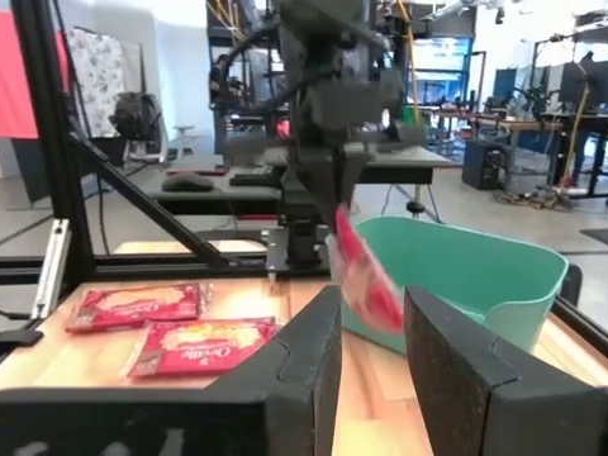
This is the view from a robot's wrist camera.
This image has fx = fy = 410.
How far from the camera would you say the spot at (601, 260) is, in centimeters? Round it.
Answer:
~269 cm
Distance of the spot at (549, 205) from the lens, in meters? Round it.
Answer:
~3.93 m
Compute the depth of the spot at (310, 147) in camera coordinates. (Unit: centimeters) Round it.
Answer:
~35 cm
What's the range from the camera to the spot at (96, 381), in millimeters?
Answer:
~458 mm
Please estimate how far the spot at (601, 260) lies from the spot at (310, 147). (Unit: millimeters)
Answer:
~3143 mm
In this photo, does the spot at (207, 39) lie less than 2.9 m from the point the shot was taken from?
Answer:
No
